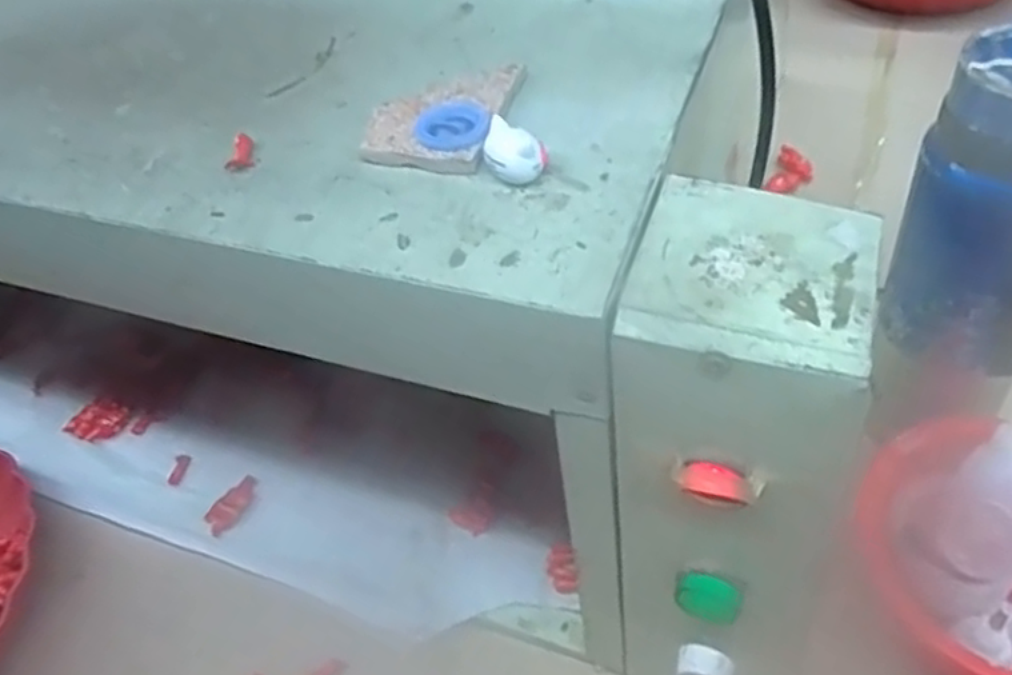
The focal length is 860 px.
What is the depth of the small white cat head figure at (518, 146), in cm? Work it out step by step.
Edges: (484, 139), (545, 171)
Real size ≈ 2.7 cm
Size in pixels = √((545 − 484)² + (171 − 139)²) = 69 px
Depth = focal length × real size / size in pixels = 860 × 2.7 / 69 = 33.7 cm
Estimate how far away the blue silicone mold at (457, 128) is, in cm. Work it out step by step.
Edges: (413, 125), (490, 124)
Real size ≈ 3.2 cm
Size in pixels = √((490 − 413)² + (125 − 124)²) = 77 px
Depth = focal length × real size / size in pixels = 860 × 3.2 / 77 = 35.7 cm
